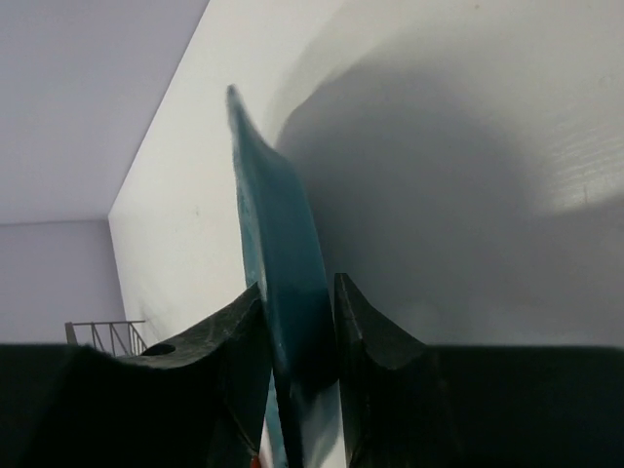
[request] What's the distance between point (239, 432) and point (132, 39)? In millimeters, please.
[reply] I'd say 360 millimeters.
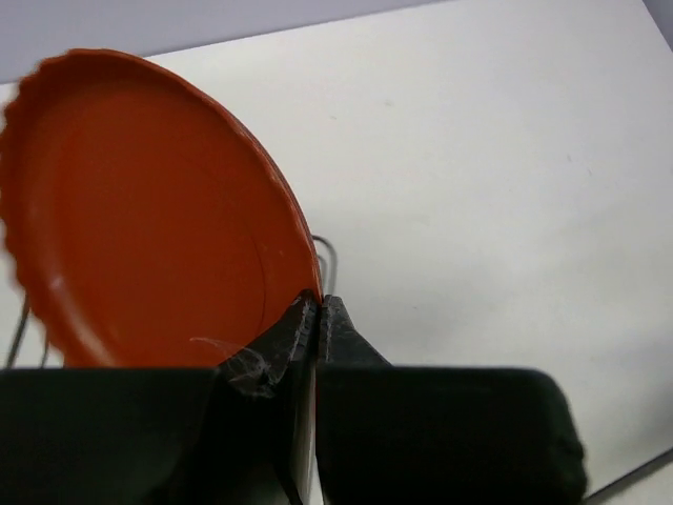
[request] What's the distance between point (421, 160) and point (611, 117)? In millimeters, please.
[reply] I'd say 337 millimeters.
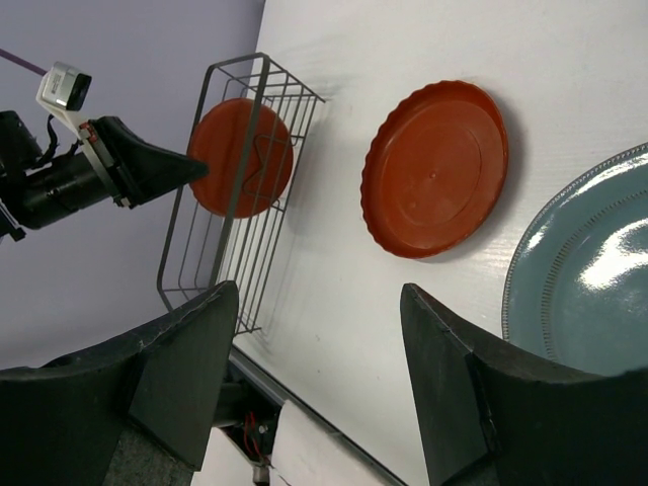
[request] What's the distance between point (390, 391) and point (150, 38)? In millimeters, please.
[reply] I'd say 756 millimeters.
